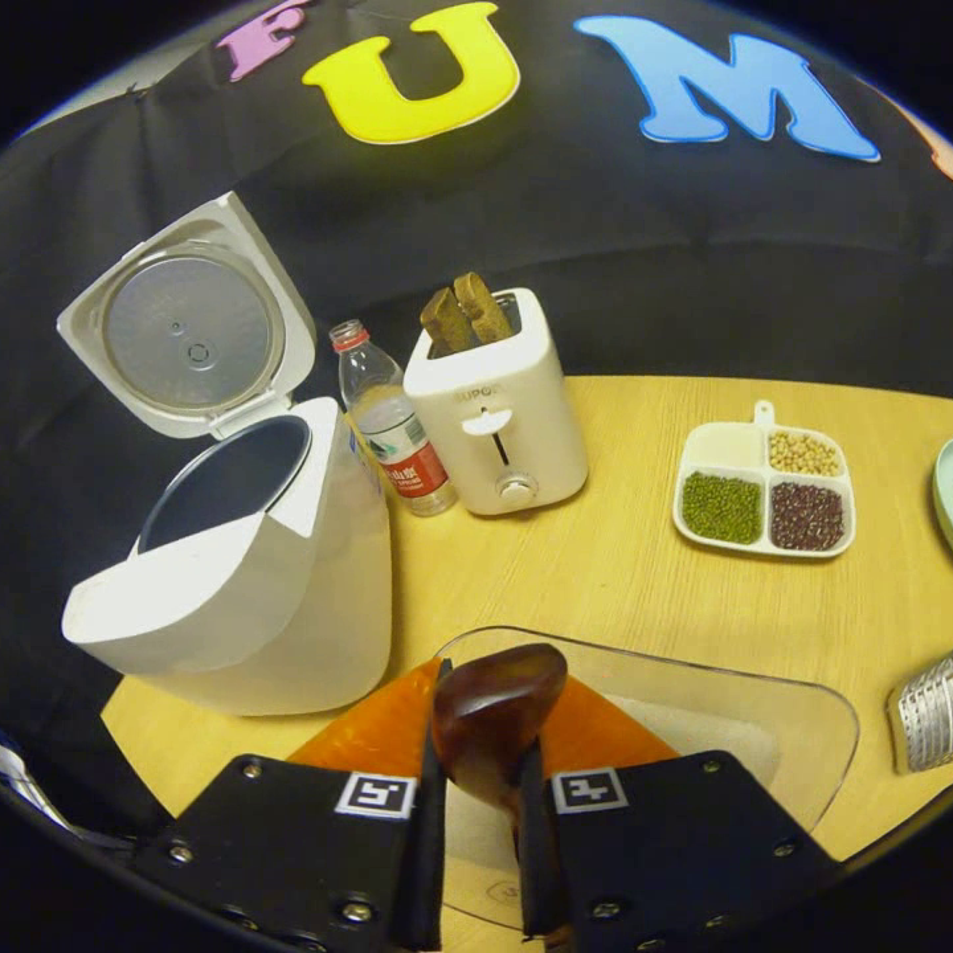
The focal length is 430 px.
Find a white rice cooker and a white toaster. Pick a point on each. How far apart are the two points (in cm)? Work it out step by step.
White rice cooker: at (237, 613), depth ≈ 16.8 cm
White toaster: at (490, 395), depth ≈ 30.6 cm
Difference across the image ≈ 18.7 cm
Depth difference = 30.6 − 16.8 = 13.8 cm
Distance = √(difference across the image² + depth difference²) = √(18.7² + 13.8²) = 23.2 cm
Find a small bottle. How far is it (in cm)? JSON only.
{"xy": [372, 379], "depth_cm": 33.9}
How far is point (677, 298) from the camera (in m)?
0.478
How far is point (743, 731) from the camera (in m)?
0.175
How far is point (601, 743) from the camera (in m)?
0.085
